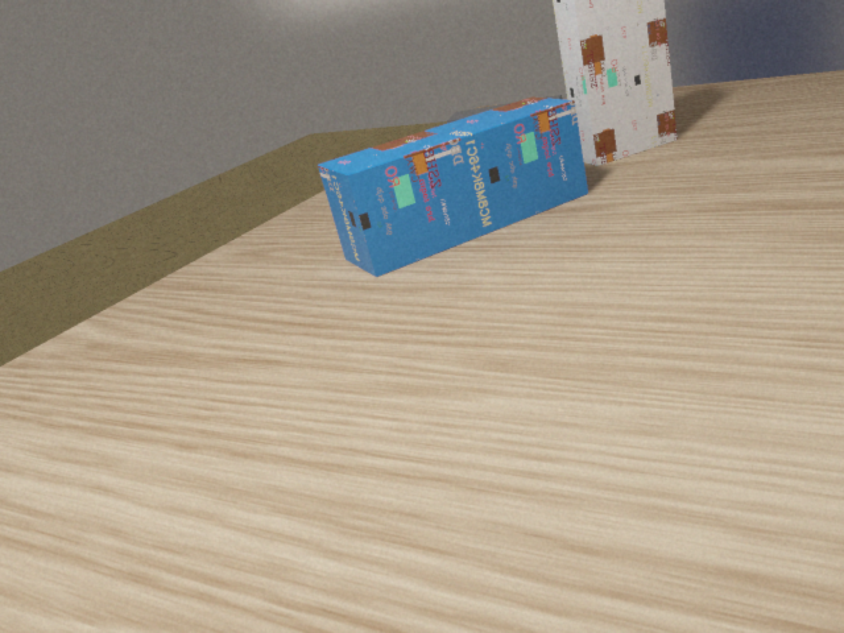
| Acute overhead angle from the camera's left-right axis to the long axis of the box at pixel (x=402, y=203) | 27° |
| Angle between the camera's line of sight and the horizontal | 24° |
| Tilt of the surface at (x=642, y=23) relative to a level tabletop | 90° |
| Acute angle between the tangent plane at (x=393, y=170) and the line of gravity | 0° |
